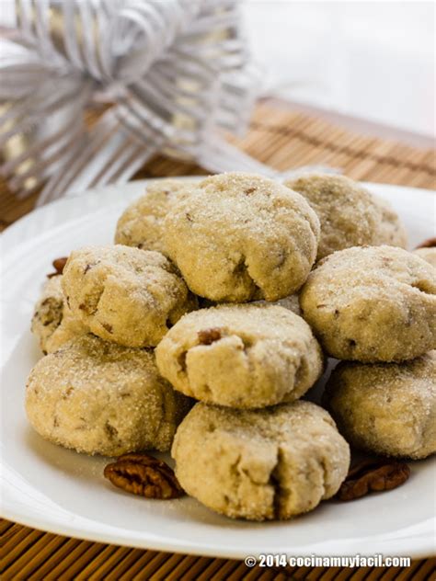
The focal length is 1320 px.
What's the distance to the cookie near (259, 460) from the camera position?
Approximately 14.3 in.
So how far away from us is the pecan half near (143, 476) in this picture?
Approximately 15.4 in.
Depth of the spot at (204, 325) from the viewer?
Approximately 15.0 in.
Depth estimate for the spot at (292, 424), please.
Approximately 14.8 in.
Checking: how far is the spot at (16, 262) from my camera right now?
Approximately 19.7 in.
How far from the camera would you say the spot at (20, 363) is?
Approximately 17.9 in.
